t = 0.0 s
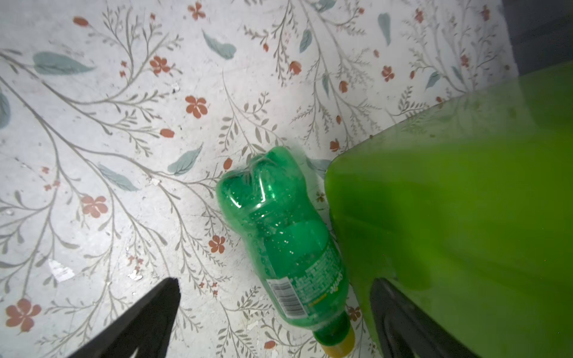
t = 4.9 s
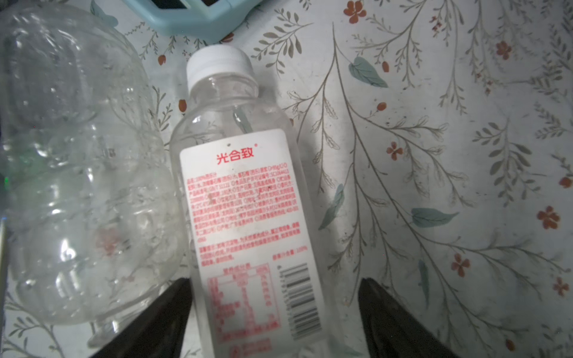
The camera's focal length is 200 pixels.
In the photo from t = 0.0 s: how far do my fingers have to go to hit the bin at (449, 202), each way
Right 79 millimetres, then up 37 millimetres, then forward 13 millimetres.

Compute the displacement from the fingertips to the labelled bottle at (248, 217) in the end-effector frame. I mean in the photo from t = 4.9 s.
Left 11 millimetres, then up 31 millimetres, then forward 11 millimetres.

